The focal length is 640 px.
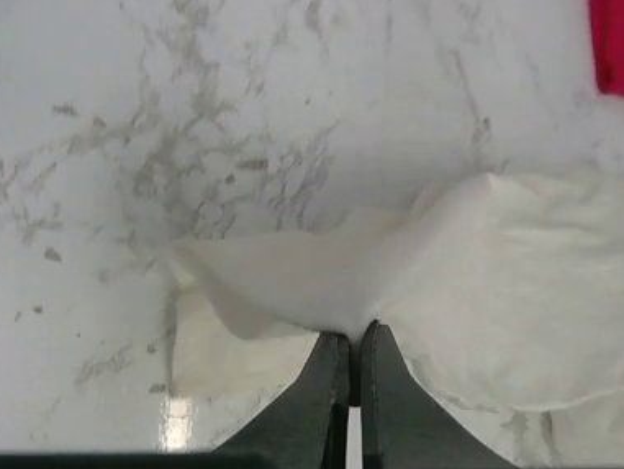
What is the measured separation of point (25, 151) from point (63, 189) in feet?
0.10

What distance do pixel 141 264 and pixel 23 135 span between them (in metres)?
0.10

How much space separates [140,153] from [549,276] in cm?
28.6

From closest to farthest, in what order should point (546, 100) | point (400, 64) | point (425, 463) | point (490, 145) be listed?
point (425, 463) → point (400, 64) → point (490, 145) → point (546, 100)

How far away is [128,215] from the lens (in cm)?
42.3

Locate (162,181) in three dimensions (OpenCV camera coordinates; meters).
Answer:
(-0.098, -0.035, 0.437)

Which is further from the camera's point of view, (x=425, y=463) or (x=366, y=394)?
(x=366, y=394)

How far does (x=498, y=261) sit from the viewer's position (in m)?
0.43

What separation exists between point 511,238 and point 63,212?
291 millimetres

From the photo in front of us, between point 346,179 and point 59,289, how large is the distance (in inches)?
8.71

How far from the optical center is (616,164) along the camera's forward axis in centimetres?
66.8

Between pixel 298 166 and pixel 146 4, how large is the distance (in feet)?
0.50

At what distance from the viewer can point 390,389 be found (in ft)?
0.33

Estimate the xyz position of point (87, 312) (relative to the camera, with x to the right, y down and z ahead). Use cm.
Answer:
(-13.6, 4.8, 40.2)

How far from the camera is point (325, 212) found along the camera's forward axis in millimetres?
490

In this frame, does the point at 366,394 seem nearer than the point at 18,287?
Yes

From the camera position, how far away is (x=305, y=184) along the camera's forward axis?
48.6cm

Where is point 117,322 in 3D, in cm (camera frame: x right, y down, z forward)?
(-12.1, 5.5, 40.9)

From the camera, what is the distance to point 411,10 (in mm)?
563

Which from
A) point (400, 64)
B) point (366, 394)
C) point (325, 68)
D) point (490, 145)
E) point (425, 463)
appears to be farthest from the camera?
point (490, 145)

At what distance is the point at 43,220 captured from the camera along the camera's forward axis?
40.0cm

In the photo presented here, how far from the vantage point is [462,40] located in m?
0.59

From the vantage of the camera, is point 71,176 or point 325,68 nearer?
point 71,176
